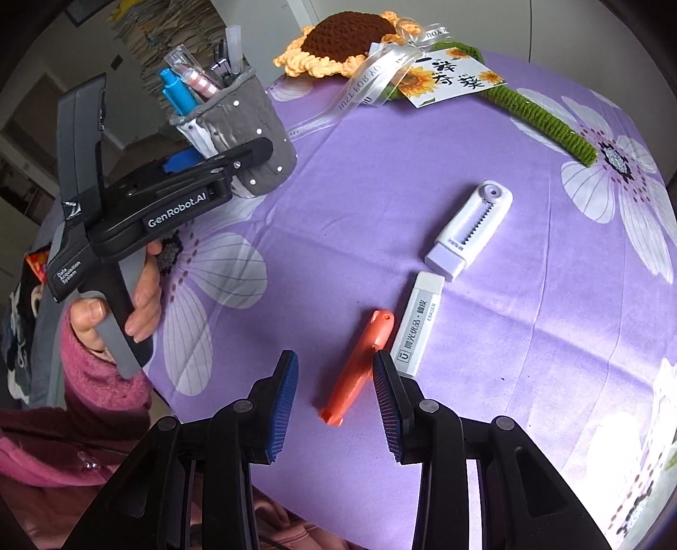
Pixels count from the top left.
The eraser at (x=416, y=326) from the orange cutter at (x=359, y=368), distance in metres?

Around 0.036 m, point to point.

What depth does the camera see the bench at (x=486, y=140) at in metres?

It's about 0.167 m away.

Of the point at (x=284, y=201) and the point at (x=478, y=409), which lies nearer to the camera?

That would be the point at (x=478, y=409).

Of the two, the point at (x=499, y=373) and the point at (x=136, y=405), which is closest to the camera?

Pretty sure it's the point at (x=499, y=373).

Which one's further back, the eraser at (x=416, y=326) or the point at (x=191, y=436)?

The eraser at (x=416, y=326), it's more distant.

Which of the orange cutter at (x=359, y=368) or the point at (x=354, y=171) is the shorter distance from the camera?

The orange cutter at (x=359, y=368) is closer.

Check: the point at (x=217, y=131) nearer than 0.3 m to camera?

Yep.

